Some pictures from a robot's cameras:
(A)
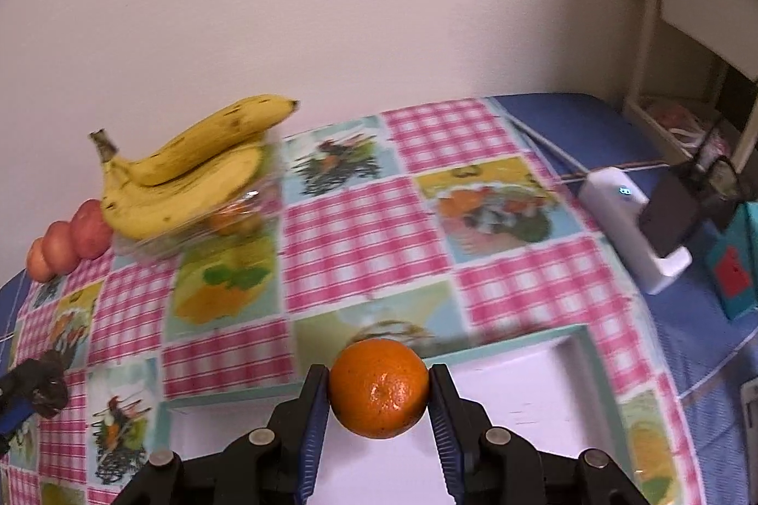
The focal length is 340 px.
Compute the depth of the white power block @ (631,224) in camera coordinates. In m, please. Approximately 0.208 m.
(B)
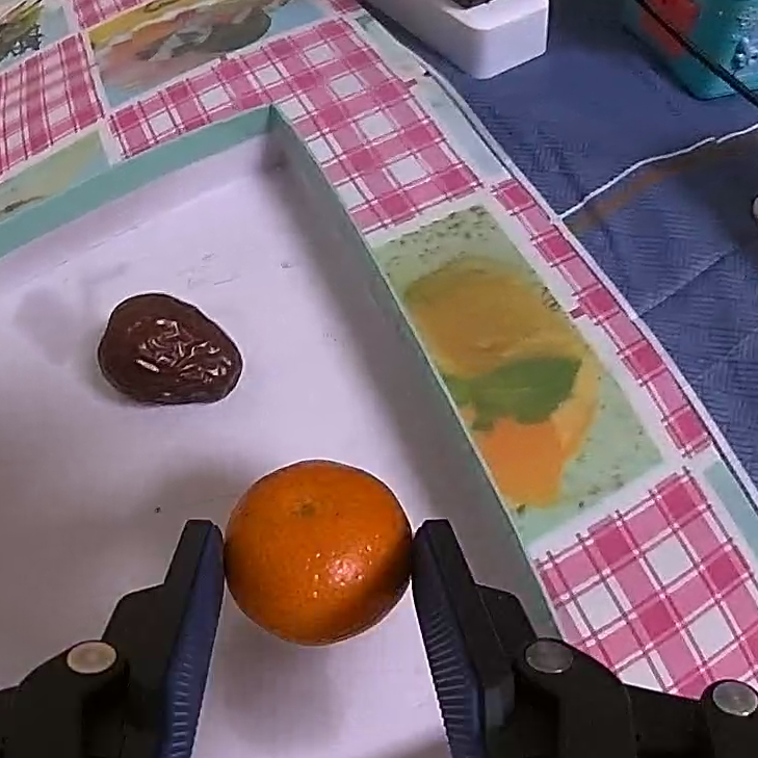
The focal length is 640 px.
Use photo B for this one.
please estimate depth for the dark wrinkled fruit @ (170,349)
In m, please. Depth: 0.185 m.
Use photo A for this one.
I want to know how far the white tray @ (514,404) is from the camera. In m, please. It's about 0.185 m away.
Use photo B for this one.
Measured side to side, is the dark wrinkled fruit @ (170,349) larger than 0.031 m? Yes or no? yes
